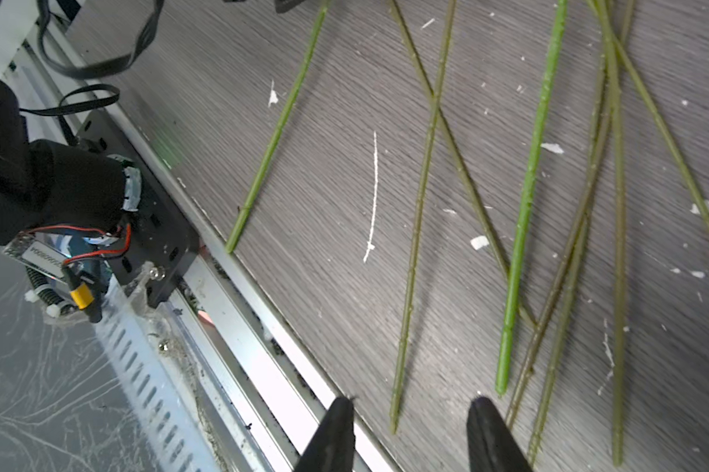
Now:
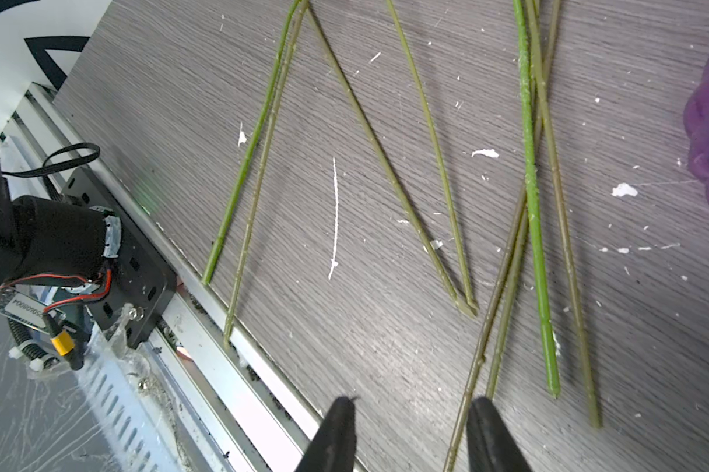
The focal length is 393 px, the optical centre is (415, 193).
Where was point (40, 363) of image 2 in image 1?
[57, 310]
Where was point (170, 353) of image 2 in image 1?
[191, 316]
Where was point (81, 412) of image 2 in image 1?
[99, 364]
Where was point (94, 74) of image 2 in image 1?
[112, 9]
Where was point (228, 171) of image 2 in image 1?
[257, 132]
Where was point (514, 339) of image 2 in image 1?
[567, 353]
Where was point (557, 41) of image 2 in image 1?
[636, 25]
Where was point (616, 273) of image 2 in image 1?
[687, 298]
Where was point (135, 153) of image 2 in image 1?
[156, 101]
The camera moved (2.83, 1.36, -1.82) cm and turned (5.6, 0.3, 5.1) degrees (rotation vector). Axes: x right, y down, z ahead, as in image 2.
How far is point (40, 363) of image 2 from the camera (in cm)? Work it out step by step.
Match in image 1: (57, 310)
Lens distortion: small, but non-square pixels can throw off triangulation
Estimated depth ~ 33.9 cm
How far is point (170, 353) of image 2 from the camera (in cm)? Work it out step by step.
Match in image 1: (191, 316)
Lens distortion: small, but non-square pixels can throw off triangulation
Estimated depth ~ 29.6 cm
